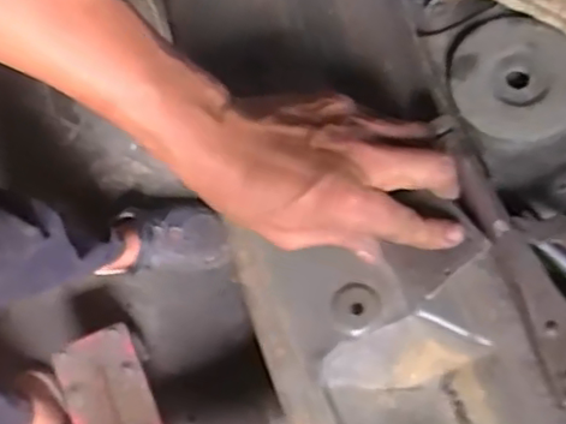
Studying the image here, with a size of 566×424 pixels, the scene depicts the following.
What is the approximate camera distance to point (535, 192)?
477mm

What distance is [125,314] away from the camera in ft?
3.995

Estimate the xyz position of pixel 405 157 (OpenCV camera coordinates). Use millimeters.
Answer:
(66, -29, 388)

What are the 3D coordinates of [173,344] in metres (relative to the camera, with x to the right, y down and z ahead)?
(-0.180, 0.216, 1.189)

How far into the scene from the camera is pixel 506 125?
0.477m

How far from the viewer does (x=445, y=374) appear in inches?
18.37

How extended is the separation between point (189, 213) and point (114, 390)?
0.985ft

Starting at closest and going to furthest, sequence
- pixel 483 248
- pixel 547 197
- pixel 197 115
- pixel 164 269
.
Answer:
1. pixel 197 115
2. pixel 483 248
3. pixel 547 197
4. pixel 164 269

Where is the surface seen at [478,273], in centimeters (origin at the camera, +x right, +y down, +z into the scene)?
(12.2, 3.8, 45.3)

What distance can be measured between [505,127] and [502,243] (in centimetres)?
8.7

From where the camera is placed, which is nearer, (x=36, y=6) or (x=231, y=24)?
(x=36, y=6)

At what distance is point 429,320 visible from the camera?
1.489 ft

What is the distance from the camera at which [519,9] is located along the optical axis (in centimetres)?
49.1

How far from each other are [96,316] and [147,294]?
0.110 meters

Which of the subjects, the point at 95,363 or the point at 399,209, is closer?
the point at 399,209

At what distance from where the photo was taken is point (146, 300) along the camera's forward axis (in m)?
1.190

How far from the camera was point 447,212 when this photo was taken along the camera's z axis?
433 mm

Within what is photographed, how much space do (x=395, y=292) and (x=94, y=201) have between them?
2.892 feet

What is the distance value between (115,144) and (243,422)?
20.34 inches

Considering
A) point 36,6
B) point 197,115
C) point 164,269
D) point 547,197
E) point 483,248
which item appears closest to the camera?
point 36,6

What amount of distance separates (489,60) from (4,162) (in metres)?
1.003

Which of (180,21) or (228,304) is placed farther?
(228,304)

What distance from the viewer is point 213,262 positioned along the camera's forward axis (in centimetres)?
118.6
